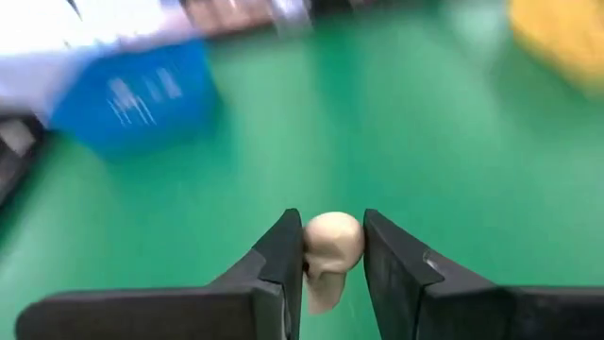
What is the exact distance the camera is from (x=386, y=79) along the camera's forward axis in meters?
0.291

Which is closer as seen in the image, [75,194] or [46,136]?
[75,194]

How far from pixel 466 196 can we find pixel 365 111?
0.363 feet

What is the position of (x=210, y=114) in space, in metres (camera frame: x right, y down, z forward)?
(-0.095, -0.059, 0.308)

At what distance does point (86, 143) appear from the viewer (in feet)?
1.002

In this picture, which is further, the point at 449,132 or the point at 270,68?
the point at 270,68

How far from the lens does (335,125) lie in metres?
0.265

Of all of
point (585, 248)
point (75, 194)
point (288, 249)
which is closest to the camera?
point (288, 249)

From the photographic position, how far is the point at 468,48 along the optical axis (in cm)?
29.7

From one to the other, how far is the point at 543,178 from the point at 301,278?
19.5 centimetres

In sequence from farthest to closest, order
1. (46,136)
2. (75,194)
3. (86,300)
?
(46,136)
(75,194)
(86,300)

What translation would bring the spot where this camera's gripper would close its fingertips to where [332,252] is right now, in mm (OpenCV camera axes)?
(-2, 5, -18)

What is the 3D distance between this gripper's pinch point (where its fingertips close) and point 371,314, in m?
0.085

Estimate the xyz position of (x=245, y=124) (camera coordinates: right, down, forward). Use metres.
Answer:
(-0.056, -0.046, 0.287)

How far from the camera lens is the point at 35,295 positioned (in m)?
0.214

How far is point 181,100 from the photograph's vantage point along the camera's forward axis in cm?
30.9

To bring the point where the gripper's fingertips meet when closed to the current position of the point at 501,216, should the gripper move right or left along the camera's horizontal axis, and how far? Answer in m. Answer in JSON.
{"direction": "right", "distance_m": 0.111}

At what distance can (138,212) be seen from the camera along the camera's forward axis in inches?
9.62

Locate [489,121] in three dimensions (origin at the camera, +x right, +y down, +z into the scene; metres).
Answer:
(0.144, -0.040, 0.237)

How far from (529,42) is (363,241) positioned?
31.1cm

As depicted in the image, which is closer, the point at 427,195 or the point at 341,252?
the point at 341,252

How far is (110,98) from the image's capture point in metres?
0.293

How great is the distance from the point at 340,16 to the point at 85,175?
334mm

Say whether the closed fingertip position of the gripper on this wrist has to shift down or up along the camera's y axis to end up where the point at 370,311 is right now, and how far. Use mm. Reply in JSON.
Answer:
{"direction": "down", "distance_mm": 57}

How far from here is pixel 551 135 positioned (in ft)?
0.716

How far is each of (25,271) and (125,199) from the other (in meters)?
0.083

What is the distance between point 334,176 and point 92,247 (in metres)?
0.193
